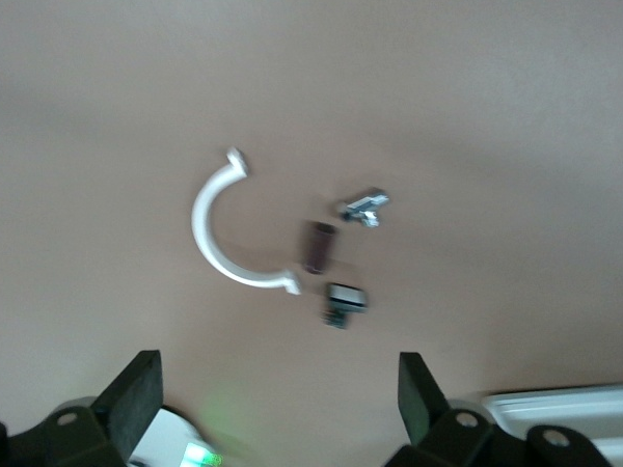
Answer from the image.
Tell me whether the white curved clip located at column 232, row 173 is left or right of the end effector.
That's left.
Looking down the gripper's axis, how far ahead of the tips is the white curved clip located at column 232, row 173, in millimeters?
Still 318mm.
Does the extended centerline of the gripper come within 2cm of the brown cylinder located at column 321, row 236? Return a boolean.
False
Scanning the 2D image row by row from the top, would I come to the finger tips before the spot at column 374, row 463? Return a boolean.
True.
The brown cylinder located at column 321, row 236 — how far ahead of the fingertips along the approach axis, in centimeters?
That'd be 33.7cm.
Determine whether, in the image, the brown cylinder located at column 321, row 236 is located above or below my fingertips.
The brown cylinder located at column 321, row 236 appears above the fingertips in the image.
